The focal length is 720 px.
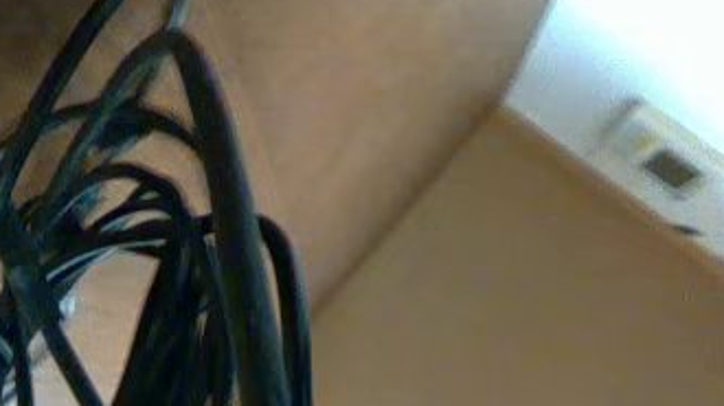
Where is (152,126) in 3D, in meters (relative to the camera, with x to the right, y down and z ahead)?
(-0.064, -0.023, 0.211)

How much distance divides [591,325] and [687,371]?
0.462ft

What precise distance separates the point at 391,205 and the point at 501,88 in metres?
0.234

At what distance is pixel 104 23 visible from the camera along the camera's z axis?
0.168m

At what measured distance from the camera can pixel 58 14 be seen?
6.37 inches

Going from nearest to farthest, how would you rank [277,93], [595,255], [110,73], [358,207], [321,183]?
1. [110,73]
2. [277,93]
3. [321,183]
4. [358,207]
5. [595,255]

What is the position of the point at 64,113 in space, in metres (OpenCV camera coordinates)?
(-0.080, -0.024, 0.185)

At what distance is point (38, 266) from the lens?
181 millimetres

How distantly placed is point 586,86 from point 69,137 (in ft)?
2.650

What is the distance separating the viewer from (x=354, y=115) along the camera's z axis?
43.5cm

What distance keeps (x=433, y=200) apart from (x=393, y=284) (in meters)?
0.137

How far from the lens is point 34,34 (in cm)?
15.9

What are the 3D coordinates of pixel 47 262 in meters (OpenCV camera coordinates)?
(-0.086, 0.016, 0.187)

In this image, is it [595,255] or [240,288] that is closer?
[240,288]

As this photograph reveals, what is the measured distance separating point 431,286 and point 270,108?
0.740m

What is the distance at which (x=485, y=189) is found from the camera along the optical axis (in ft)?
3.492

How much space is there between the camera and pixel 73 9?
165 millimetres

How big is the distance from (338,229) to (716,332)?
642 mm

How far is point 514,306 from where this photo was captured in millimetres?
1020

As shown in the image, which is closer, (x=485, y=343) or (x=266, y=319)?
(x=266, y=319)

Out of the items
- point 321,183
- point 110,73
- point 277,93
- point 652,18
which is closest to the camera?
point 110,73

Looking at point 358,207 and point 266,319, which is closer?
point 266,319

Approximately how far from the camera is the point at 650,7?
710 mm
